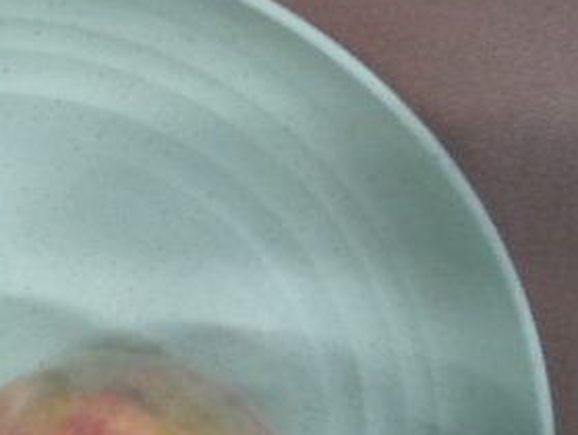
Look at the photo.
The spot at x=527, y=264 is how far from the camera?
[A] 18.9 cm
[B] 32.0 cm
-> A
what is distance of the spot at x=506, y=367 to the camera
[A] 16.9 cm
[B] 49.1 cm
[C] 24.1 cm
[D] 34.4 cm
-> A
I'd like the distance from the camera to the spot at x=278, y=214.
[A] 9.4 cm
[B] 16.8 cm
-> B
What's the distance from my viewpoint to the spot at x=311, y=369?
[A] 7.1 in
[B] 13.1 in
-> A
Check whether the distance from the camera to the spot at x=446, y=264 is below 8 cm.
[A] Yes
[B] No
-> B
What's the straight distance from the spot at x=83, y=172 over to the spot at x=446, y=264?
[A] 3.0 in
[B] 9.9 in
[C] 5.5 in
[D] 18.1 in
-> A
